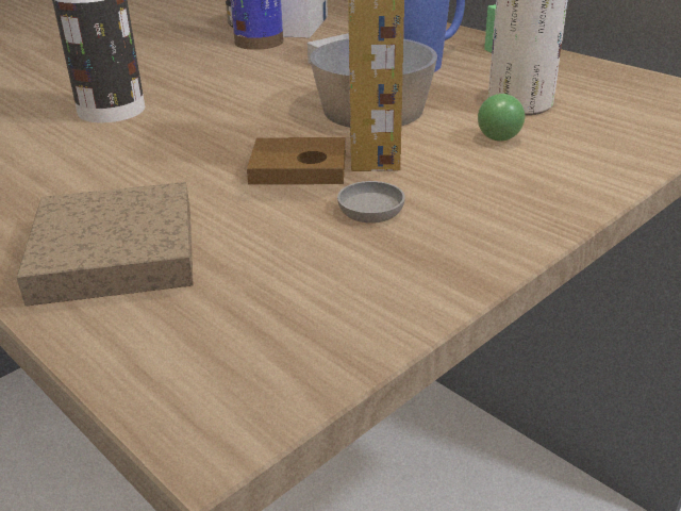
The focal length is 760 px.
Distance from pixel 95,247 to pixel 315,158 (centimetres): 22.2 centimeters
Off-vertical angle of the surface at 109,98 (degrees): 0°
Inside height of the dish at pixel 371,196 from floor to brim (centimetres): 0.9 centimeters
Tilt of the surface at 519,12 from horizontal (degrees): 90°
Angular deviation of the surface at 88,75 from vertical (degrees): 0°
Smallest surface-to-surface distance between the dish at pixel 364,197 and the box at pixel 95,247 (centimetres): 11.5 centimeters
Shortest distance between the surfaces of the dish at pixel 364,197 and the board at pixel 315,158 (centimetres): 2.3 centimeters
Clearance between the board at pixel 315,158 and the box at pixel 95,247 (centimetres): 5.8 centimeters
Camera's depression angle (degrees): 33°
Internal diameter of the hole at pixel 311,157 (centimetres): 2.6 centimeters
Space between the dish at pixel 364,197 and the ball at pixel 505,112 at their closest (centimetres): 13.2 centimeters
